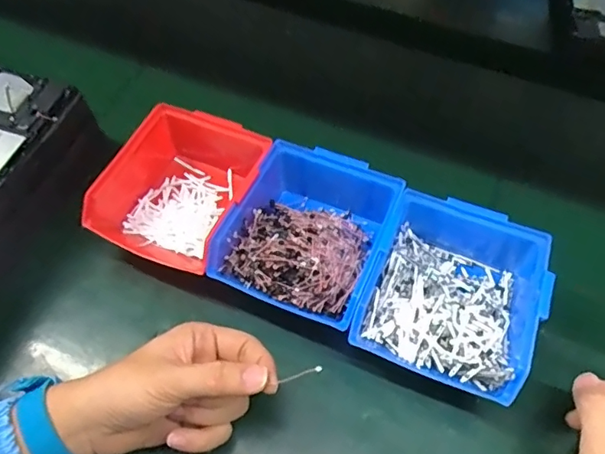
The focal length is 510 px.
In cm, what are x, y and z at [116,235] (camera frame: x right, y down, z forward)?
(-16.6, 0.8, 45.4)

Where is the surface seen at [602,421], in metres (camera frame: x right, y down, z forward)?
(0.189, 0.122, 0.316)

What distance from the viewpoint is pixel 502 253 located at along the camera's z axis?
1.470 feet

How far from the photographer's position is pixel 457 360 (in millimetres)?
365

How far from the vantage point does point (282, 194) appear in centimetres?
48.9

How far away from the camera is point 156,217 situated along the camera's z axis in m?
0.470

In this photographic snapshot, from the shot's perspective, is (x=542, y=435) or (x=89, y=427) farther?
(x=542, y=435)

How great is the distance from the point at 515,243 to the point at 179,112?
324 mm

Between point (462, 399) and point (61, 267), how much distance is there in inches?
13.68

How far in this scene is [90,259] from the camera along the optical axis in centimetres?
44.8

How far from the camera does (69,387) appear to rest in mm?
331

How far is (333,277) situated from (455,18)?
2.657 ft

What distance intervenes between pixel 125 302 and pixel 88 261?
0.174 ft

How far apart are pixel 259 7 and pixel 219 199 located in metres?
0.407

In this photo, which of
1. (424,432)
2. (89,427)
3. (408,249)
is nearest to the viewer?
(89,427)

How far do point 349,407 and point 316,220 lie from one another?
156mm

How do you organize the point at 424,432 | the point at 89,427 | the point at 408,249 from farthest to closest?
the point at 408,249 → the point at 424,432 → the point at 89,427

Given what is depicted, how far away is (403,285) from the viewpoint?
40.0 centimetres

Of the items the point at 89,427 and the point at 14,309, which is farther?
the point at 14,309

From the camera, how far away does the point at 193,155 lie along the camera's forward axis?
0.521 meters

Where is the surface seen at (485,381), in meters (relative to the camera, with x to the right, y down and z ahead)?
(0.130, 0.110, 0.358)

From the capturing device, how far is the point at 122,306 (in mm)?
429

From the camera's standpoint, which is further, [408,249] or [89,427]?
[408,249]
